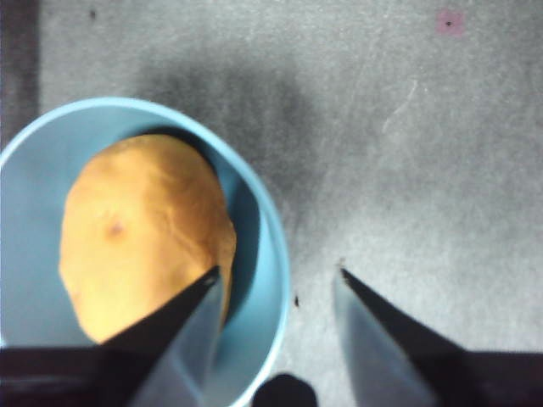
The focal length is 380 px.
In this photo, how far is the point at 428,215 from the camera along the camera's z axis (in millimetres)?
168

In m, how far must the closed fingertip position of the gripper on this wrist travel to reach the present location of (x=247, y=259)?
0.04

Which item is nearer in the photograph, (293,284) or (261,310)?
(261,310)

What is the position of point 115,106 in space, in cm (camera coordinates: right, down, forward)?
(-5.5, -3.3, 13.1)

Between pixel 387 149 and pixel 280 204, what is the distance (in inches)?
2.14

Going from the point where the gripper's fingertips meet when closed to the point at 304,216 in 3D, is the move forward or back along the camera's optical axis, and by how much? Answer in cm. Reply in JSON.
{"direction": "forward", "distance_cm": 4.6}

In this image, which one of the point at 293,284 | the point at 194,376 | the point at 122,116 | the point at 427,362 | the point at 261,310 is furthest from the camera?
the point at 293,284

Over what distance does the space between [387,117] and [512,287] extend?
0.298 ft

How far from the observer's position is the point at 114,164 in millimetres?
136

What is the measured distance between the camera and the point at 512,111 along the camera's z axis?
15.7cm

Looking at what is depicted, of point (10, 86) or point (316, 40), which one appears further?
point (10, 86)

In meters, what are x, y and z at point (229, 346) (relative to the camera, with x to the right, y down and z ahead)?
(-0.021, 0.062, 0.165)

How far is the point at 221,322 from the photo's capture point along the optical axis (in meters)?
0.15

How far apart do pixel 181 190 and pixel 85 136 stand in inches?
1.75

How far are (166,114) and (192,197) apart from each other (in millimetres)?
30

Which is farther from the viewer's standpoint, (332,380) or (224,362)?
(332,380)

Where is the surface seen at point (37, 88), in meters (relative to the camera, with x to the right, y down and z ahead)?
(-0.125, -0.059, 0.199)

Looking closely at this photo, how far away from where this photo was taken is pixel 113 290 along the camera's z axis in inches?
5.18

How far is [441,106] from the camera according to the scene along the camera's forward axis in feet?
0.53

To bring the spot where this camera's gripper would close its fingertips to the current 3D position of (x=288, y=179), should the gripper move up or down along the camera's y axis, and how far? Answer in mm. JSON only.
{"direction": "up", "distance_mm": 37}

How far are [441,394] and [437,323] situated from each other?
11.9 cm

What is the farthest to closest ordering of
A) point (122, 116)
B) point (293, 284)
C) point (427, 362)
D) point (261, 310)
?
1. point (293, 284)
2. point (261, 310)
3. point (122, 116)
4. point (427, 362)

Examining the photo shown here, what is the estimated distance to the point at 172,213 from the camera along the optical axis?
0.13 metres

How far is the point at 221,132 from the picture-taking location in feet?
0.60

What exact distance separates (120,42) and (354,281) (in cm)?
15.8

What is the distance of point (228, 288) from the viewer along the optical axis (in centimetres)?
15.6

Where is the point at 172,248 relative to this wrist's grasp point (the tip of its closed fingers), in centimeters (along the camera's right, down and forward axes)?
(-3.6, -1.0, -0.3)
